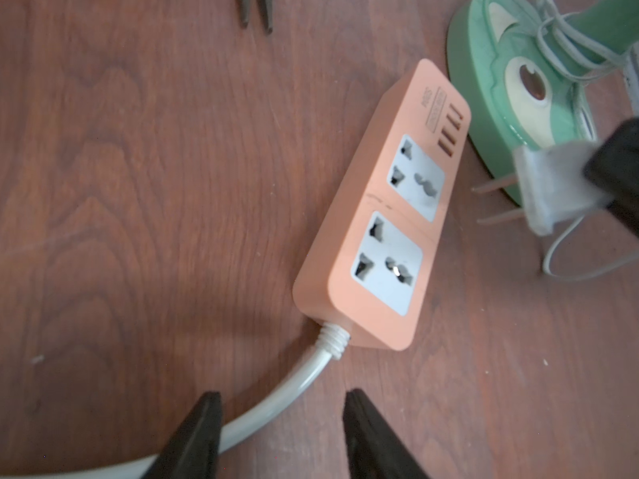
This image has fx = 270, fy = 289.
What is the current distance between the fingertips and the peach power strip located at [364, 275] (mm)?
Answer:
roughly 51 millimetres
